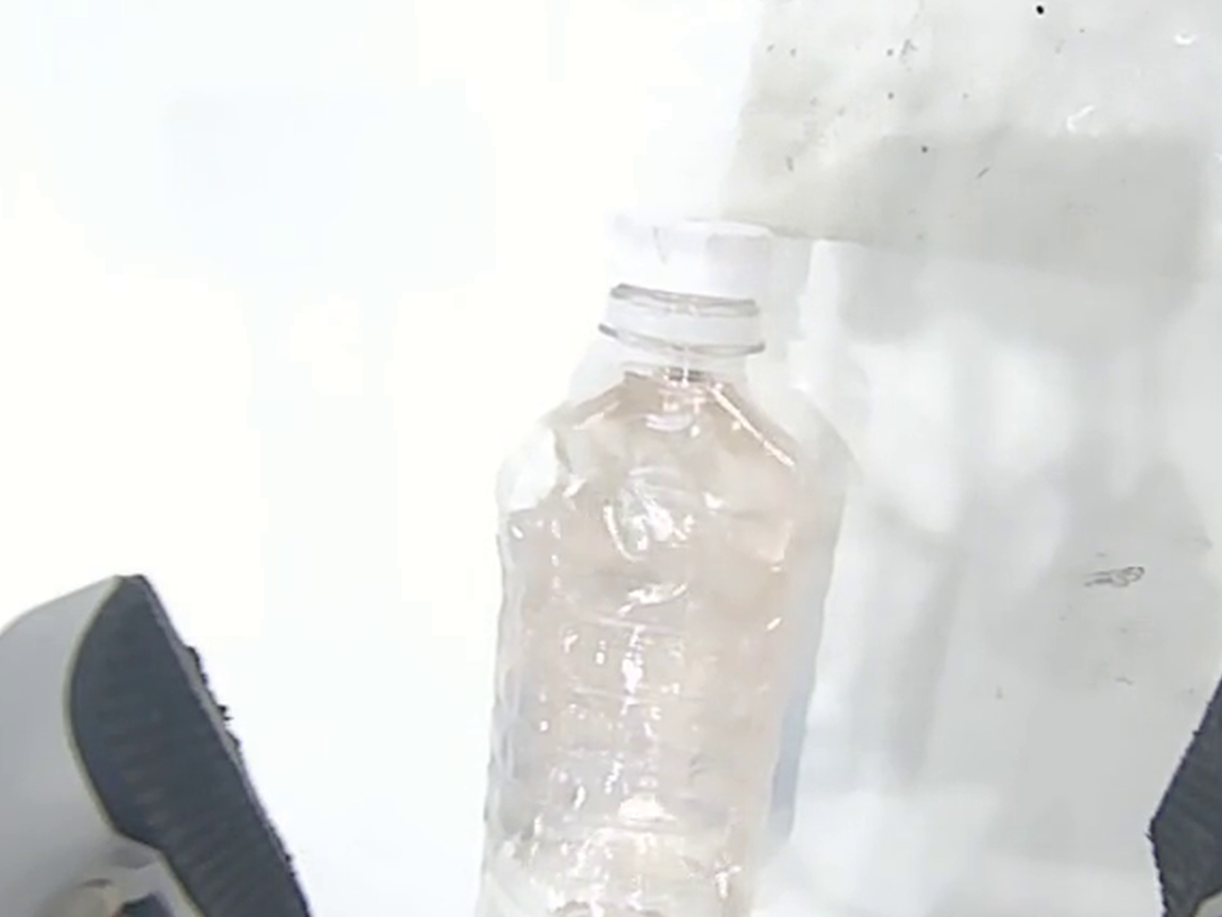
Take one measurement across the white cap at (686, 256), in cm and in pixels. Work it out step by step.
Physical span ≈ 2.8 cm
Opposite edges: (611, 250), (769, 264)
Span in the image = √((769 − 611)² + (264 − 250)²) = 159 px
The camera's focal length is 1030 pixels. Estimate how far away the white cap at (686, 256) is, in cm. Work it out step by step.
Distance from the camera = focal length × physical span ÷ span in the image = 1030 × 2.8 ÷ 159 = 18.1 cm
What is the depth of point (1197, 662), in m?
0.24
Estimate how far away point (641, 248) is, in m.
0.18
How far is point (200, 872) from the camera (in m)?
0.09
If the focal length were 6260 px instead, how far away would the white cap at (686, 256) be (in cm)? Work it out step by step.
Distance from the camera = focal length × physical span ÷ span in the image = 6260 × 2.8 ÷ 159 = 110.2 cm
